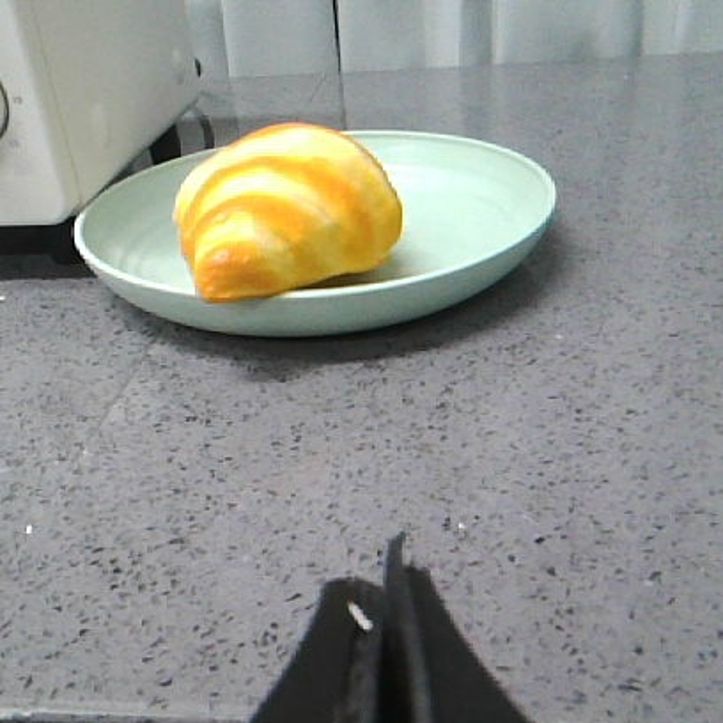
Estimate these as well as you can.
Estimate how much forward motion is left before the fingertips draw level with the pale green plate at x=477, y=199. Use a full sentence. Ignoring sideways offset, the pale green plate at x=477, y=199 is ahead of the fingertips along the tool axis by 31.0 centimetres.
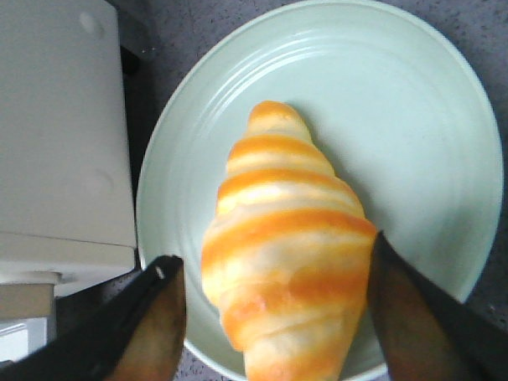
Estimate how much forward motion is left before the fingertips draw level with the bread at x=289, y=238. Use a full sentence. Ignoring sideways offset, the bread at x=289, y=238 is ahead of the fingertips along the tool axis by 4.0 centimetres.
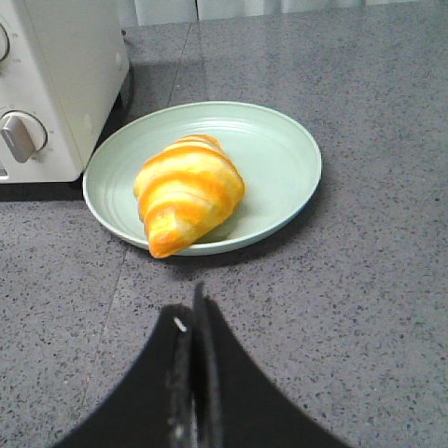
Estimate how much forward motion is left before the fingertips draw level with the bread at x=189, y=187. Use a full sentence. Ignoring sideways offset, the bread at x=189, y=187 is ahead of the fingertips along the tool axis by 20.1 centimetres.
